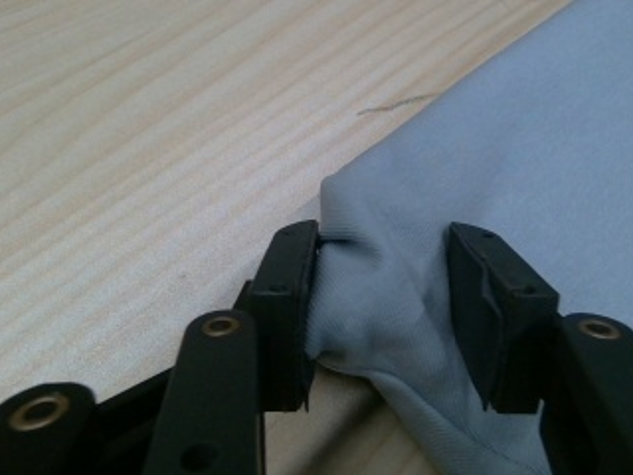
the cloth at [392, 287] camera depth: 3.5 in
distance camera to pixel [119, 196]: 4.9 in
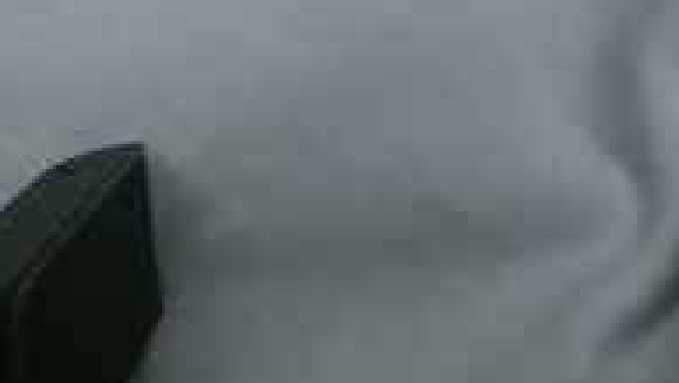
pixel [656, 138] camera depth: 4.3 in
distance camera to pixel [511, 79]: 4.3 in
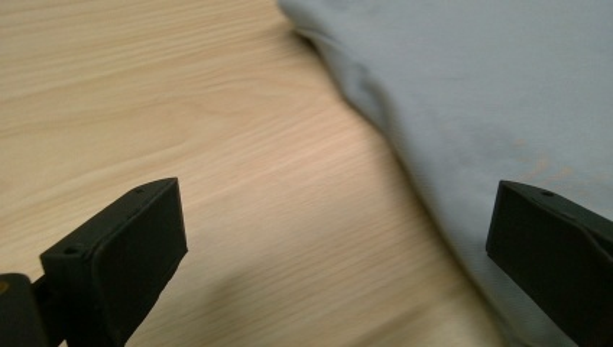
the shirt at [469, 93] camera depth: 6.2 in
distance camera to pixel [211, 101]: 6.1 in
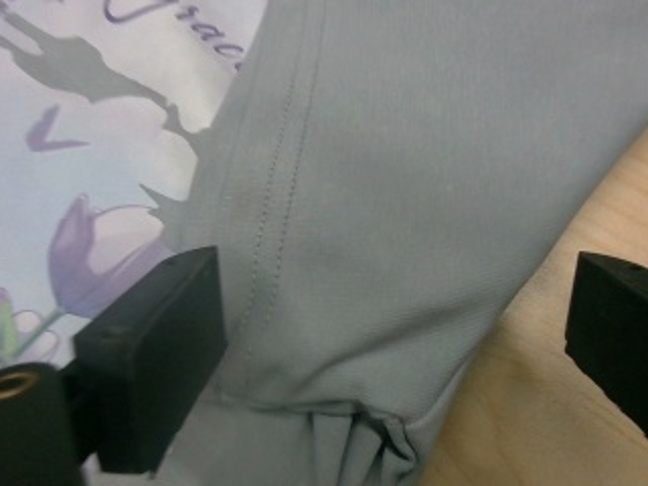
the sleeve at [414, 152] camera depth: 3.9 in
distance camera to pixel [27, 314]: 4.6 in
